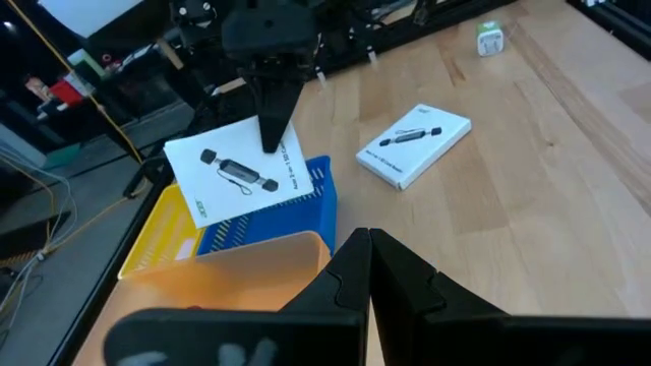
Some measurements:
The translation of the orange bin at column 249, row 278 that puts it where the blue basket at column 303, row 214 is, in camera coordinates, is 53 mm right, 63 mm up and 59 mm forward.
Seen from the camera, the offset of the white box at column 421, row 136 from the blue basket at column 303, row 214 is 143 mm right, 94 mm up and 11 mm back.
